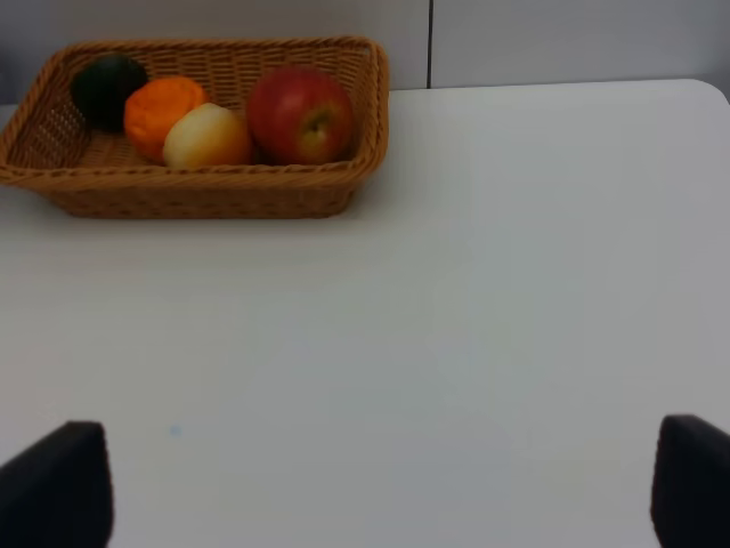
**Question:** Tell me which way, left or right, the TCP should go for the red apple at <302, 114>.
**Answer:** Left.

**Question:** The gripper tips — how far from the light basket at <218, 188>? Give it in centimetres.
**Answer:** 40.7 centimetres.

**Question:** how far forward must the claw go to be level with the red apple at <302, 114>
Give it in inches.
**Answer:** 17.1 inches.

